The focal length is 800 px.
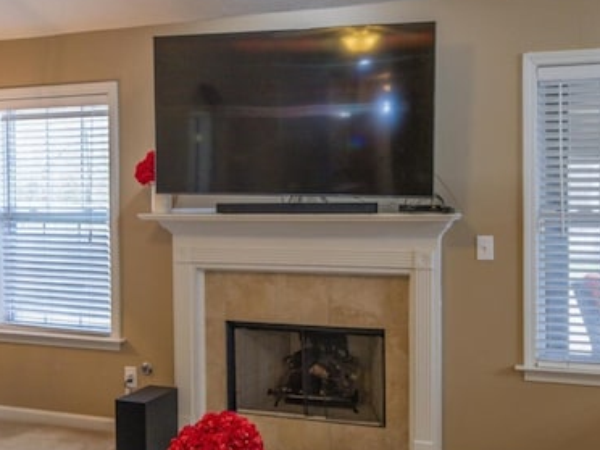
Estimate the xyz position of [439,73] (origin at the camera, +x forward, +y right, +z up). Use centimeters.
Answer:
(404, 69, 75)

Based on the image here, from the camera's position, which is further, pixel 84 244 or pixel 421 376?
pixel 84 244

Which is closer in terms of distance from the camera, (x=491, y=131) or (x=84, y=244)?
(x=491, y=131)

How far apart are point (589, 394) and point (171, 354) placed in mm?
2202

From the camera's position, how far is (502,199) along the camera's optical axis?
3946mm

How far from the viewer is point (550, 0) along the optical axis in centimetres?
387

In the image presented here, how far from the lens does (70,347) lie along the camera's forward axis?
4.72 meters

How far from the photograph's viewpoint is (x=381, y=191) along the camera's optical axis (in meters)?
3.90

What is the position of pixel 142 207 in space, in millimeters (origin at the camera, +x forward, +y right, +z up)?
(4542, -902, 102)

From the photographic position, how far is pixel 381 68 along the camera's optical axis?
3886 mm

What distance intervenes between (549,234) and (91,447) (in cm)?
267

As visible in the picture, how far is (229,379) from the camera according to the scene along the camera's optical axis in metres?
4.37

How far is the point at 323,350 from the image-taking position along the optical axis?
4.32 m

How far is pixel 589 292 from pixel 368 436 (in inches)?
51.1

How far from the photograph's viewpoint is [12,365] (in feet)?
16.0

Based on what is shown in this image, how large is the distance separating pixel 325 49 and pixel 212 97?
24.8 inches

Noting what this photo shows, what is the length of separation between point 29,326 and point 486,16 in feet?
10.4

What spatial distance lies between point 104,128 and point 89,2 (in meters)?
0.70

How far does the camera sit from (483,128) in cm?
397

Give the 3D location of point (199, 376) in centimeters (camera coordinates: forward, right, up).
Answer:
(437, -56, -84)
